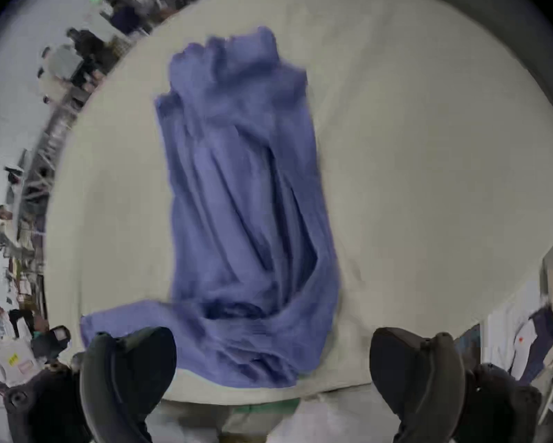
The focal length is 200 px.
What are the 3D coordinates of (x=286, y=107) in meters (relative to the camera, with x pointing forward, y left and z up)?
(0.214, -0.013, 0.137)

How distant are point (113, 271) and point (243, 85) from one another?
1.161 ft

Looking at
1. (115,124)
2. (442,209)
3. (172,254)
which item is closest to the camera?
(442,209)

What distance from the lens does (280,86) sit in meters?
0.215

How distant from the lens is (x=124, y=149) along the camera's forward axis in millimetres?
307

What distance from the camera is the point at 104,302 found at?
9.82 inches

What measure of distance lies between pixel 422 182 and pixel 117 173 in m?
0.491

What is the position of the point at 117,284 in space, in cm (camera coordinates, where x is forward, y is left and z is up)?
(24.2, 26.0, -9.9)

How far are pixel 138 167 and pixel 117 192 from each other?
0.070m

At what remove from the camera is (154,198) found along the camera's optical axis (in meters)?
0.242

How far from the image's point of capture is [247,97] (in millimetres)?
225

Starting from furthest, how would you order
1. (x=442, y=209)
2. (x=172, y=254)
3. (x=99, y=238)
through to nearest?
(x=99, y=238) → (x=172, y=254) → (x=442, y=209)

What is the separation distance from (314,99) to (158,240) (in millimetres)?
264

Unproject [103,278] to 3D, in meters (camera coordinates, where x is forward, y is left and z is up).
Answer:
(0.261, 0.323, -0.099)

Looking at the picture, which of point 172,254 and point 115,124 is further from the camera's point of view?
point 115,124

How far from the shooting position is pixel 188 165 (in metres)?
0.227

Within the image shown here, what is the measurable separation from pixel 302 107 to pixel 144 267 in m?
0.293

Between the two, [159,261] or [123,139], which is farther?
[123,139]

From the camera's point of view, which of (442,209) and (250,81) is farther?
(250,81)

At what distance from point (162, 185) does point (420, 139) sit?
0.332 m

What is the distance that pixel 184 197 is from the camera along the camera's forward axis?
0.221 m

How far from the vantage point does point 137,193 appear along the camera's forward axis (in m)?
0.259

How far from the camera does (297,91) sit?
211mm
